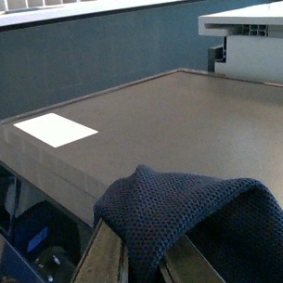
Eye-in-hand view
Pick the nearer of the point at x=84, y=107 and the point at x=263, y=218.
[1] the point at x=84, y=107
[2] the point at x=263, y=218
2
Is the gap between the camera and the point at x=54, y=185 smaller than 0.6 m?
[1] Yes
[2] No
1
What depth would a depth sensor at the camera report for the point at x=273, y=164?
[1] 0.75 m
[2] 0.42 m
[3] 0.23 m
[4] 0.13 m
2
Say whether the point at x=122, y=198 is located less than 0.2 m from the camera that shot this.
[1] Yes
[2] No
1
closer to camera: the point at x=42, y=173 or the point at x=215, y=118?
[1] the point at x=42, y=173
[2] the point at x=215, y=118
1
